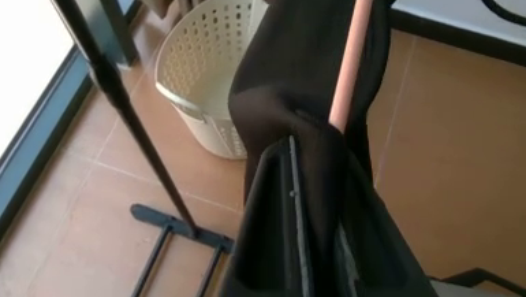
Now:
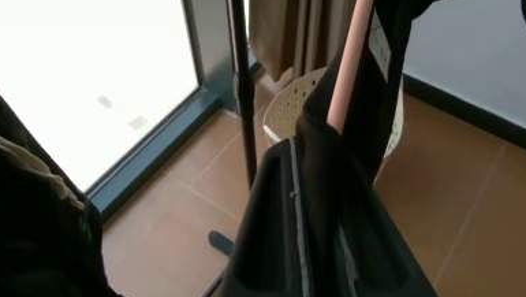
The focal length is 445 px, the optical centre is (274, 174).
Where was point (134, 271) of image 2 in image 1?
[59, 269]
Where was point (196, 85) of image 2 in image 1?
[72, 42]
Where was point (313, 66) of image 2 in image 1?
out of view
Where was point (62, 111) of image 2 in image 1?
out of view
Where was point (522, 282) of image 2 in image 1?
[453, 180]
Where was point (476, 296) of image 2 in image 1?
[413, 205]
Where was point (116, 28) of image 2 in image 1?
out of view
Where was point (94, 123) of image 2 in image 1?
out of view
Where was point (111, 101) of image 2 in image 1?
out of view
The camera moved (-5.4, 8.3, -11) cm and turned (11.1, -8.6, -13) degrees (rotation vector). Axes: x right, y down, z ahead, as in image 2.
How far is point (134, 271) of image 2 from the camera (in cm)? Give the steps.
In image 1: (59, 269)
Lens distortion: small
Without the rotation = (59, 269) rotated by (-11.1, 8.6, 13) degrees = (103, 310)
Shift in y = 310 - 271 = 39 px
Pixels from centre = 310 - 174 = 136 px
Depth = (focal length · move down - pixels from centre · move ahead) / shift = (445 · 8.3 - 136 · (-11)) / 39 = (3693.5 - (-1496)) / 39 = 5189.5 / 39 = 133.1 cm
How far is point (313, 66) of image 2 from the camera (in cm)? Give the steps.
In image 1: out of view, so can't triangulate
Depth ≈ 160.8 cm
